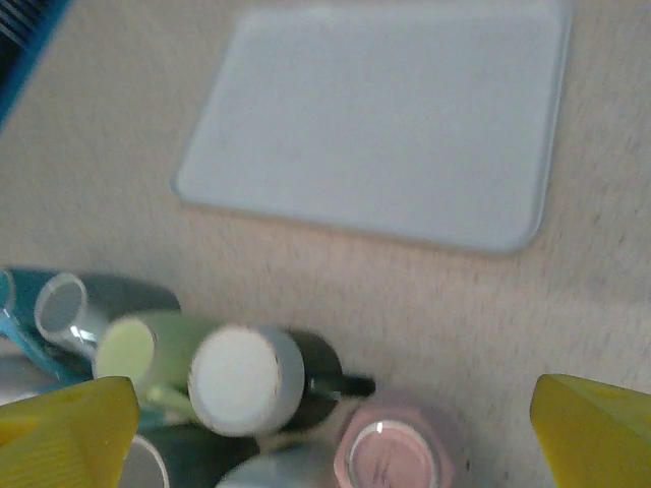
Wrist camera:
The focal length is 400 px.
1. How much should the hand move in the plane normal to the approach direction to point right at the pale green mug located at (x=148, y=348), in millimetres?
You'd move 128mm to the left and 114mm down.
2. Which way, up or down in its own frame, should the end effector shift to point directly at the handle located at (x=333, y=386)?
Shift down.
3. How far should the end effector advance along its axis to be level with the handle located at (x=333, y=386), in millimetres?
135mm.
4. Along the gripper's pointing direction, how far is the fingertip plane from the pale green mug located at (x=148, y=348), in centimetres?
15.0cm in the pointing direction.
